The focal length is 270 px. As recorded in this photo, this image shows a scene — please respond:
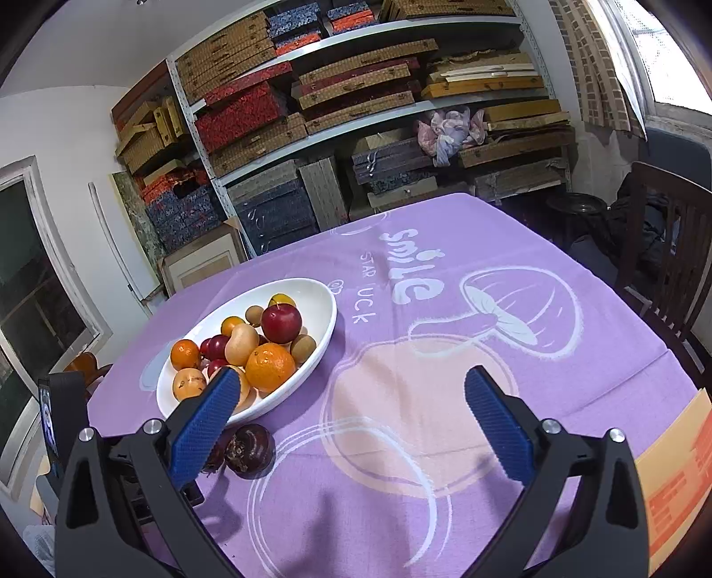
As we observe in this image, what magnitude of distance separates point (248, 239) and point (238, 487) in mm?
1402

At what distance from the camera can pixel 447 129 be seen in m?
1.030

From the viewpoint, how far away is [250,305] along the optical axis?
15.94 inches

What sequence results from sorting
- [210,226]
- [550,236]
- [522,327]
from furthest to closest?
[210,226] → [550,236] → [522,327]

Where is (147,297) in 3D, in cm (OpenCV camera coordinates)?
(-124.1, 2.5, 131.9)

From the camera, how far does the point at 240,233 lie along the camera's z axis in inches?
51.71

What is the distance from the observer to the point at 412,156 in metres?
1.172

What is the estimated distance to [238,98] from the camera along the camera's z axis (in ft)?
3.076

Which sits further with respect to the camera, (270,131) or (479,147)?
(270,131)

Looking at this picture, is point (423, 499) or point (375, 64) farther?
point (375, 64)

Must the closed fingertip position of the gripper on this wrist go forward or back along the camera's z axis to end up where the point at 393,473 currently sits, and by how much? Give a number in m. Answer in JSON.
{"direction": "forward", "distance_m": 0.024}

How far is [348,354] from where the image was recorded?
0.899ft

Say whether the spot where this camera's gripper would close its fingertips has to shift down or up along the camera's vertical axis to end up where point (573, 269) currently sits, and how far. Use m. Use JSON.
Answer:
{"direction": "up", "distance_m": 0.064}

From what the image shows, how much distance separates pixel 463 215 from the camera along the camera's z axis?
0.487 meters

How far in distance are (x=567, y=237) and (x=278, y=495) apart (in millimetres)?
1478

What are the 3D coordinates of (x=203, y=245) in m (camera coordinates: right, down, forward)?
(-0.823, -0.265, 1.340)

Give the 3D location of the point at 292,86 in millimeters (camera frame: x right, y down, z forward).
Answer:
(-313, -1091, 1119)

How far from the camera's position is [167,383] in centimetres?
28.2

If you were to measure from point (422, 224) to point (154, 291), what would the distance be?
1.625m

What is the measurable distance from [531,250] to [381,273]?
22.0cm

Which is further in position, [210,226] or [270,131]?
[210,226]

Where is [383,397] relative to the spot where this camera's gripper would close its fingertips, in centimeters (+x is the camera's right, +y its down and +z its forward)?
(2.5, 5.0, 8.5)

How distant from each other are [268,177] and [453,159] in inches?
36.13

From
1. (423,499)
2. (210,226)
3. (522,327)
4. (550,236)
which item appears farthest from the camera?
(210,226)

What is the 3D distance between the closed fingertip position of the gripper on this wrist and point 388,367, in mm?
119

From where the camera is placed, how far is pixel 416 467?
152mm

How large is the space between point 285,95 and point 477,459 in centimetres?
157.9
